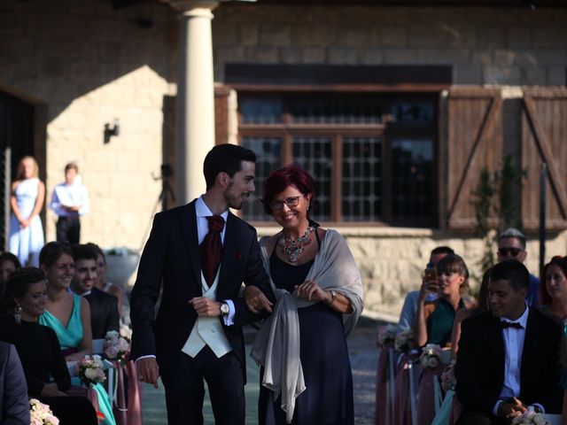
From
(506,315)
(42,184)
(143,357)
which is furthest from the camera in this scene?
(42,184)

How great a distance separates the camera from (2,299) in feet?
33.5

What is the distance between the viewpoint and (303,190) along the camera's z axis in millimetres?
7874

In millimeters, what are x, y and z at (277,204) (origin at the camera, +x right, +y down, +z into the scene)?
(-27, -40, 7911)

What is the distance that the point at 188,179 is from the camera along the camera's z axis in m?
19.2

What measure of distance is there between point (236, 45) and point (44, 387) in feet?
43.4

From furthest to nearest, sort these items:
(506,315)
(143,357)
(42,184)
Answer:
(42,184) → (506,315) → (143,357)

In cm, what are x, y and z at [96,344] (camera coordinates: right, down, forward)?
(-120, 85, 1077)

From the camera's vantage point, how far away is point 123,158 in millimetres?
21761

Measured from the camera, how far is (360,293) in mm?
7922

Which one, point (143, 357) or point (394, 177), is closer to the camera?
point (143, 357)

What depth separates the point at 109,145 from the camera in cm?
2165

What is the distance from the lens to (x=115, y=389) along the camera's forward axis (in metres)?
10.7

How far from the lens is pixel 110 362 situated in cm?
1047

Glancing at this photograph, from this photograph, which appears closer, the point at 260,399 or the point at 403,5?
the point at 260,399

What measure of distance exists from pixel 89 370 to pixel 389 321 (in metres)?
11.4

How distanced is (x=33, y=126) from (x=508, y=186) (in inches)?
244

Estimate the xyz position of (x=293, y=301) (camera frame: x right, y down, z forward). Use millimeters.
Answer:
(47, 413, 7792)

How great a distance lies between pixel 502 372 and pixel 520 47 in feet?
47.3

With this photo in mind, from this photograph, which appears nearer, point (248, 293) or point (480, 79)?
point (248, 293)

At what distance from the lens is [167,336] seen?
7.39 m

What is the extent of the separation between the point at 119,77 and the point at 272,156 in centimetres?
239

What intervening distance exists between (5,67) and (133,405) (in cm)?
1098
